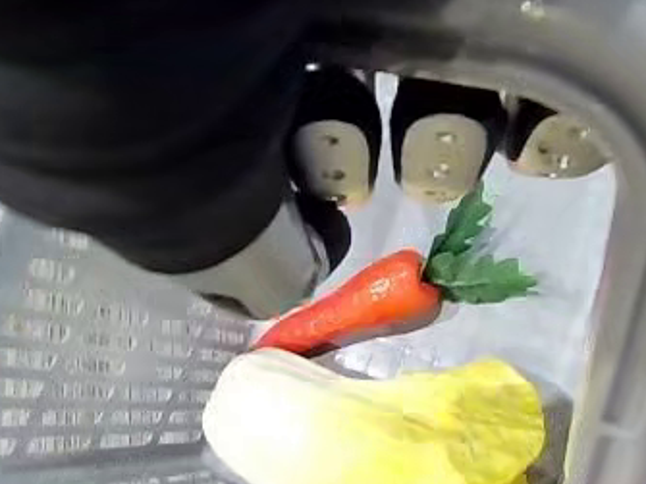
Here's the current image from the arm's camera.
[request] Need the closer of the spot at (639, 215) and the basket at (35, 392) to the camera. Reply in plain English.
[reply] In the depth comparison of the spot at (639, 215) and the basket at (35, 392), the closer one is the spot at (639, 215).
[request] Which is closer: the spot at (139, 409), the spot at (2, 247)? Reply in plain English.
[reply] Of the spot at (139, 409) and the spot at (2, 247), nearest the camera position is the spot at (2, 247).
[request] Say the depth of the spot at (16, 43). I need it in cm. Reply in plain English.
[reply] The camera is separated from the spot at (16, 43) by 4.9 cm.
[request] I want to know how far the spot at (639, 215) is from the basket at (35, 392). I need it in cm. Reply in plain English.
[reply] The distance separating the spot at (639, 215) and the basket at (35, 392) is roughly 30.1 cm.
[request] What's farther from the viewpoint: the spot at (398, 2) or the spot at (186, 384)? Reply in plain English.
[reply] Comparing the spot at (398, 2) with the spot at (186, 384), the object at greater depth is the spot at (186, 384).
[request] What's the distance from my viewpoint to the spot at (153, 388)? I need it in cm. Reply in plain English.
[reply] Measured from the camera, the spot at (153, 388) is 35.8 cm away.
